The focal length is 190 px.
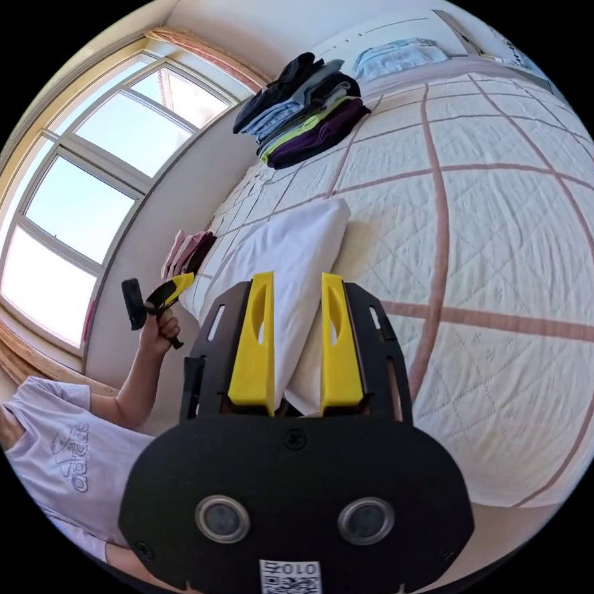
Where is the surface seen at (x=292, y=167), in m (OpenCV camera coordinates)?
(-0.015, -0.398, 0.501)

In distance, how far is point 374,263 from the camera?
0.180 meters

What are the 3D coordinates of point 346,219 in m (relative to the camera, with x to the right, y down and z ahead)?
(0.057, -0.092, 0.206)

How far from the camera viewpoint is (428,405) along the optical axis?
0.097 m

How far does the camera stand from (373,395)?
0.194ft

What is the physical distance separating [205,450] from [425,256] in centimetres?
19.3

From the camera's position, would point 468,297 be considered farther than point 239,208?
No

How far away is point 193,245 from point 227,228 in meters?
0.183

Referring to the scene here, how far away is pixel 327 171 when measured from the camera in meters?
0.337

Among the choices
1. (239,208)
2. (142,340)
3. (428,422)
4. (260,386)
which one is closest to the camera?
(260,386)

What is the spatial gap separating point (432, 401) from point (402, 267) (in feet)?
0.379

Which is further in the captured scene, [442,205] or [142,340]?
[142,340]

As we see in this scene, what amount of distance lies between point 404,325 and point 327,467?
13.0 centimetres

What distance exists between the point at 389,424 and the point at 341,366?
1.12 inches

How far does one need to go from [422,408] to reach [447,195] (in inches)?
8.05

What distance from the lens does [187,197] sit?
102.6 centimetres

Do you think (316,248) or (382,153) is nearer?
(316,248)

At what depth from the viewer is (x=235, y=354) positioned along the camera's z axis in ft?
0.239

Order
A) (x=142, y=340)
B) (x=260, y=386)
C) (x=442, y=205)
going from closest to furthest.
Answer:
(x=260, y=386)
(x=442, y=205)
(x=142, y=340)

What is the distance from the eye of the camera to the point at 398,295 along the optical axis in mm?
151

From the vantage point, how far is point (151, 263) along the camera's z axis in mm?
967

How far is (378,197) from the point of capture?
0.693ft

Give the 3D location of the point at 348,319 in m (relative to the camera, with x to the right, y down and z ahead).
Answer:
(0.024, 0.010, 0.086)
